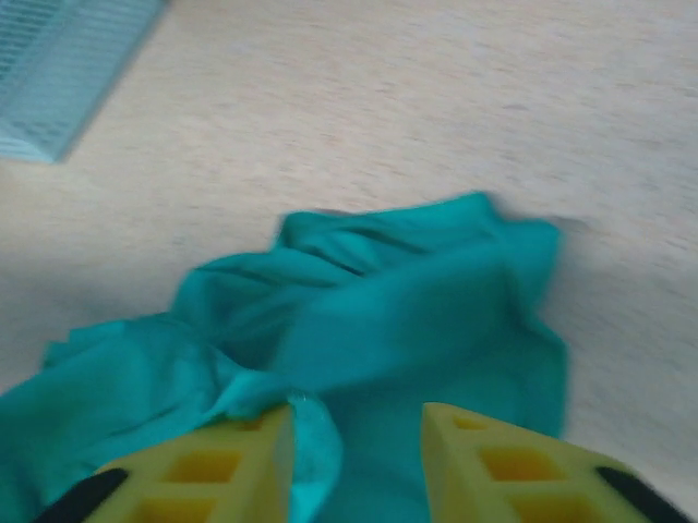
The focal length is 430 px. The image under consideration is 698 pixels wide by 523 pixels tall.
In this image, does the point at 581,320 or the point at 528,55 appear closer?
the point at 581,320

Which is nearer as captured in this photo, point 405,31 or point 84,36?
point 405,31

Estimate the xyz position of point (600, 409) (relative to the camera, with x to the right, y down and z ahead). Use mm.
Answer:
(121, 69, 204)

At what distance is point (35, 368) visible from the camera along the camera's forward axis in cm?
35.6

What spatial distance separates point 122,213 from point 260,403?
0.389 metres

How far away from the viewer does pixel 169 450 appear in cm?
7.1

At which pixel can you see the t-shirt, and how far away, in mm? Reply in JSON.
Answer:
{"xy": [414, 316], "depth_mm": 226}

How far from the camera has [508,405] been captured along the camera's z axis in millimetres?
214

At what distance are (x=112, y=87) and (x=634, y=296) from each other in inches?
23.12

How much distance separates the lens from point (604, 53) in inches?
11.50

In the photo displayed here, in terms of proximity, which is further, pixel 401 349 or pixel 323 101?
pixel 323 101

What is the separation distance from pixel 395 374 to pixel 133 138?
15.63 inches

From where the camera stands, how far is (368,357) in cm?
22.5

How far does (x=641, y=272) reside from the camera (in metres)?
0.224

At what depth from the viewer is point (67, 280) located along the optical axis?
393mm

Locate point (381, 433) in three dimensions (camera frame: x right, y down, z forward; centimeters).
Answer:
(1.6, 9.0, 22.8)

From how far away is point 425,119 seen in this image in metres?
0.324

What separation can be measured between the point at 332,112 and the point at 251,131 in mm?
80
